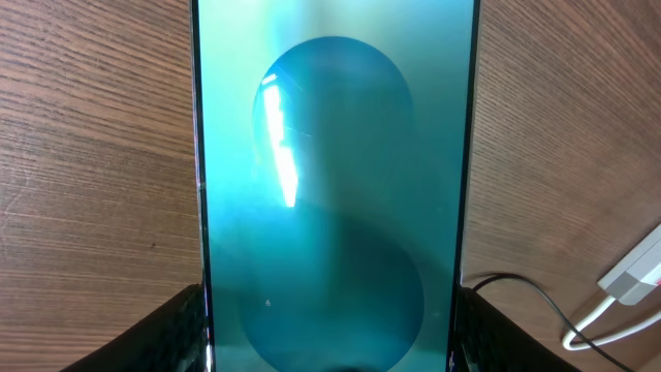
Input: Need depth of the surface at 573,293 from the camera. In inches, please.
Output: 14.2 inches
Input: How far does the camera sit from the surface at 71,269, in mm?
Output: 169 millimeters
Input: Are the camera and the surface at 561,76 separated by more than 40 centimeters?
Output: no
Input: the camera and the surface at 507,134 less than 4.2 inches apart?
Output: no
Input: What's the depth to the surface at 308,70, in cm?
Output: 7.4 centimeters
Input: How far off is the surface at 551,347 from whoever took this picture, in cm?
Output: 42.9 centimeters
